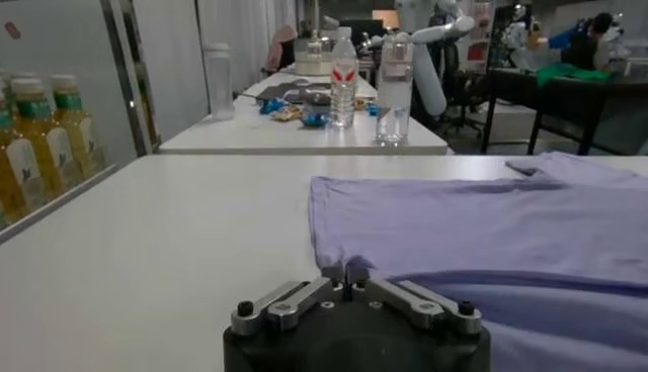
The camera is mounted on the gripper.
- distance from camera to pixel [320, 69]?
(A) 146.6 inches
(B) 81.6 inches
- B
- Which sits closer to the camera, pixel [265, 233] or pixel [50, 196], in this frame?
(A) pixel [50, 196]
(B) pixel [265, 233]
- B
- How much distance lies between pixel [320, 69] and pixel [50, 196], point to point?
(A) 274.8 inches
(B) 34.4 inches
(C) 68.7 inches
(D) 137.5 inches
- C
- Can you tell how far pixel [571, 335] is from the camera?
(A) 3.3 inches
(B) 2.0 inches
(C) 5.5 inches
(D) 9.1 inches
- D
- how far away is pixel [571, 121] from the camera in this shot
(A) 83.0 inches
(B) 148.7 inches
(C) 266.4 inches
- A
